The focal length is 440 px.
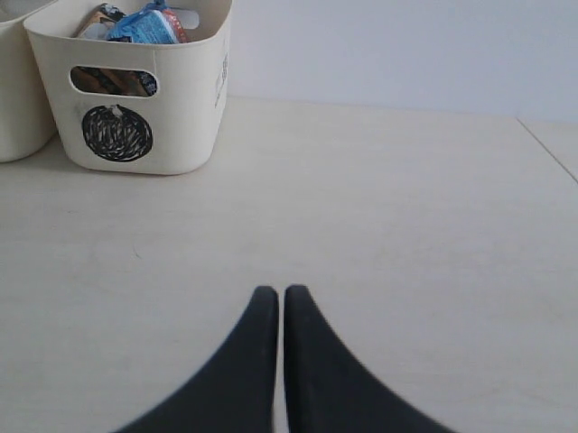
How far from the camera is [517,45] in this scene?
0.605 m

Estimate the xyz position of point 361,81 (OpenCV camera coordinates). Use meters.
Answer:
(0.107, -0.168, 0.642)

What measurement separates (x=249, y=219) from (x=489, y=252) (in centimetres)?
22.5

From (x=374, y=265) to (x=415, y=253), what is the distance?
1.74 inches

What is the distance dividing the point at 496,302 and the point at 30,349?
346 millimetres

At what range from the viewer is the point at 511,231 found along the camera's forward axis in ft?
1.450

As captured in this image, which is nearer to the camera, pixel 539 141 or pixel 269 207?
pixel 269 207

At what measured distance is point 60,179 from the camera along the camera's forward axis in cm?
45.8

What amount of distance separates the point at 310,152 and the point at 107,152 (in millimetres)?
228

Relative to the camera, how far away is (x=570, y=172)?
0.546 m

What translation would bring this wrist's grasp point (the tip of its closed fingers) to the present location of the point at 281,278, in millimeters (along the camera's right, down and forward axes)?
(-5, 34, 246)

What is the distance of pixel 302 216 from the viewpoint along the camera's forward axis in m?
0.437

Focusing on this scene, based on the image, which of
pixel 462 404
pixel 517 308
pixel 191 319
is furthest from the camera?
pixel 517 308

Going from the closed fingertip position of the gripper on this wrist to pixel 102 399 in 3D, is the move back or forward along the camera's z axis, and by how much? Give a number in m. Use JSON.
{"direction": "forward", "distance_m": 0.155}

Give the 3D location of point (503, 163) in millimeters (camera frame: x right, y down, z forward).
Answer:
(266, -43, 552)

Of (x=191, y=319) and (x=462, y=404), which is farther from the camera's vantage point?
(x=191, y=319)

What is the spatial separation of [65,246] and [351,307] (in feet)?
0.802

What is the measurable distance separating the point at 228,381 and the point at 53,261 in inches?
13.59

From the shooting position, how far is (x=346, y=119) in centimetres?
62.8

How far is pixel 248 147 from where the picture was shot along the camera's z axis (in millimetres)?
541

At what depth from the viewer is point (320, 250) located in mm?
399

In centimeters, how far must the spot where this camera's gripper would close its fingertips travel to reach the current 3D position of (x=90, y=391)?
21.8

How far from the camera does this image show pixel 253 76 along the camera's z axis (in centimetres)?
64.2

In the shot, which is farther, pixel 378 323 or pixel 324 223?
pixel 324 223

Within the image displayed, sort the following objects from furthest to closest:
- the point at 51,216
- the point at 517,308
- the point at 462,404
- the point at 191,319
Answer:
the point at 51,216 → the point at 517,308 → the point at 191,319 → the point at 462,404

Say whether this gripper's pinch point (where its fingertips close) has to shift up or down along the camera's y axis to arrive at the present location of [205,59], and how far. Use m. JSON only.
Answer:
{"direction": "up", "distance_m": 0.161}

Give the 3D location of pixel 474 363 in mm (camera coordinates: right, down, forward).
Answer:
(131, 115, 314)
